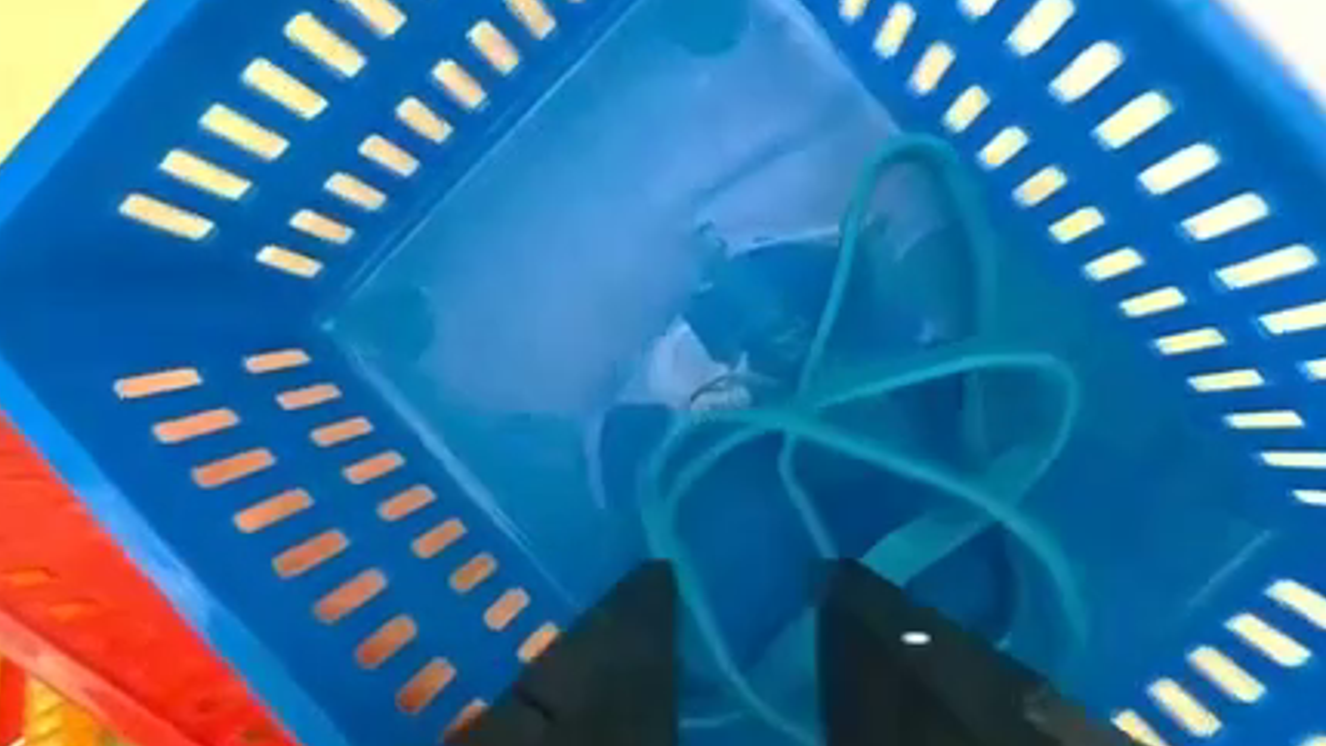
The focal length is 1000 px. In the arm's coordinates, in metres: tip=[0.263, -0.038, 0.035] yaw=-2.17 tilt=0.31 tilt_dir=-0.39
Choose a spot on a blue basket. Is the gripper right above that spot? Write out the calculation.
Blue basket: at (211, 235)
Where the gripper would land: (736, 544)
Offset right in the image ≈ -0.067 m
Offset up in the image ≈ 0.043 m
Image right, in the arm's axes = (cos(yaw), sin(yaw)) = (cos(-2.17), sin(-2.17)) = (-0.564, -0.826)
Image up, in the arm's axes = (-sin(yaw), cos(yaw)) = (0.826, -0.564)
Move = offset right × image right + offset up × image up = -0.067 × (-0.564, -0.826) + 0.043 × (0.826, -0.564) = (0.073, 0.031) m
New position = tip + move = (0.263, -0.038) + (0.073, 0.031) = (0.336, -0.007) m
Length of the move = √(0.073² + 0.031²) = 0.079 m
Lined up (within 0.02 m)? 0.079 ≥ 0.02, so no
